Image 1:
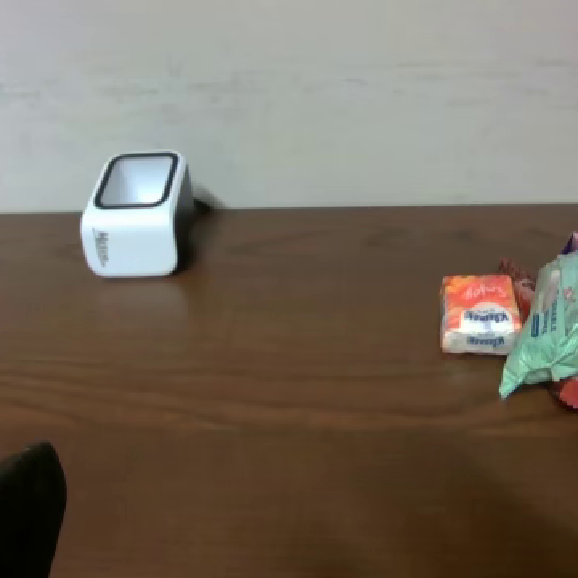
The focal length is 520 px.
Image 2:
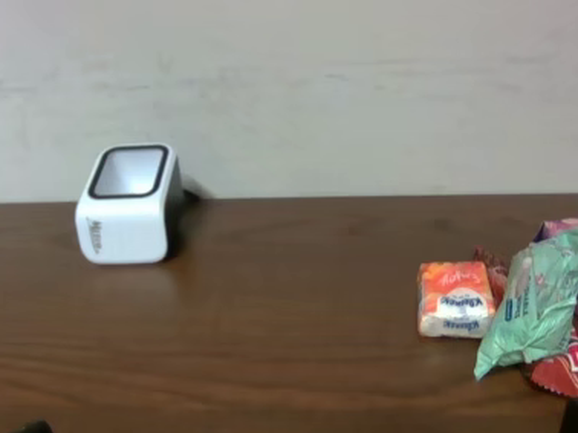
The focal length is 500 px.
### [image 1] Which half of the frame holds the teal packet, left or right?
Right.

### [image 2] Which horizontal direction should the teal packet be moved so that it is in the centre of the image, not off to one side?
Left.

